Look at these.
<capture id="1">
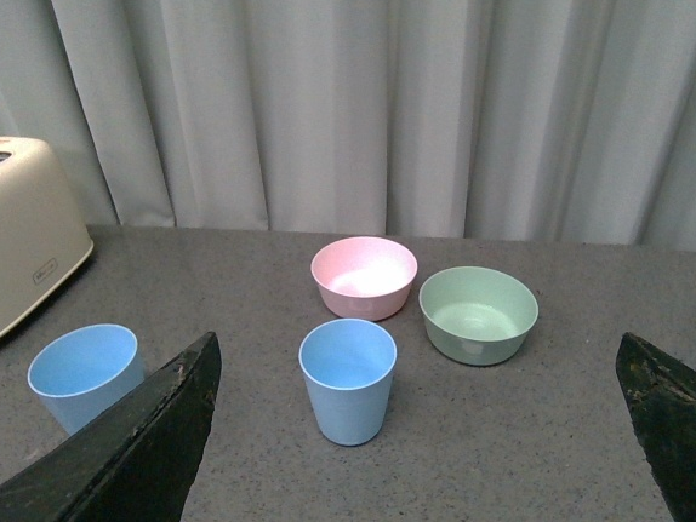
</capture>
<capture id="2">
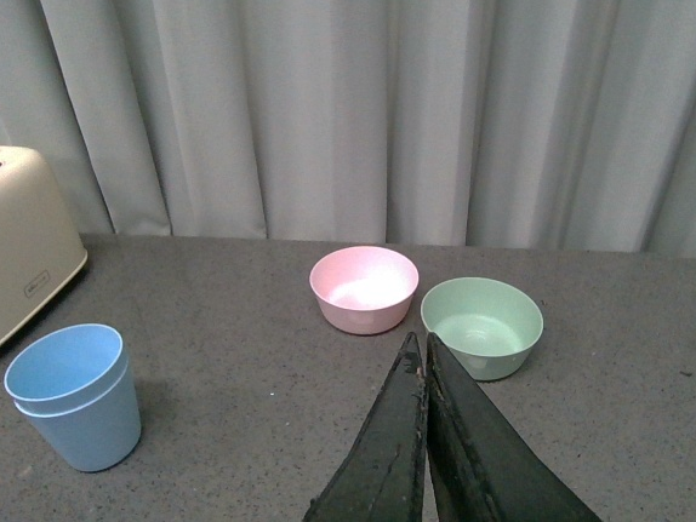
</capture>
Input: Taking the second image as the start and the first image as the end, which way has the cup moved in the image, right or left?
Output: right
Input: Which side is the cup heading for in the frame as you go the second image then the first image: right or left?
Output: right
